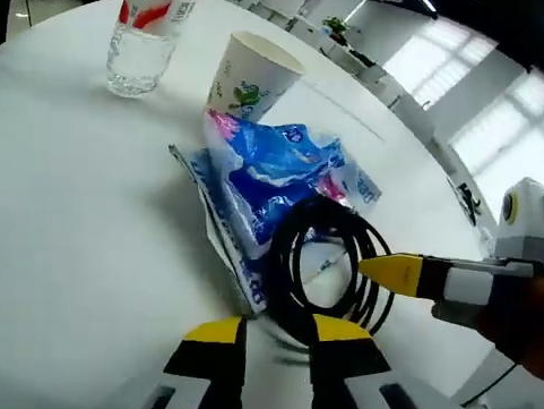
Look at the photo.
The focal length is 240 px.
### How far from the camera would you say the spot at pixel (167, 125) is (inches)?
6.9 inches from the camera.

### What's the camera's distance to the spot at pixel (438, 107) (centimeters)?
I'd say 255.9 centimeters.

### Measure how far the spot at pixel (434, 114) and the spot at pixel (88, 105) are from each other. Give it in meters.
That's roughly 3.626 meters.

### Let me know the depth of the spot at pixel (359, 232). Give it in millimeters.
Maybe 189 millimeters.

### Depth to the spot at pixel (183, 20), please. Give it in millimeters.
Approximately 132 millimeters.

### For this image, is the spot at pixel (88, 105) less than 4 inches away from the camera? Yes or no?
No.

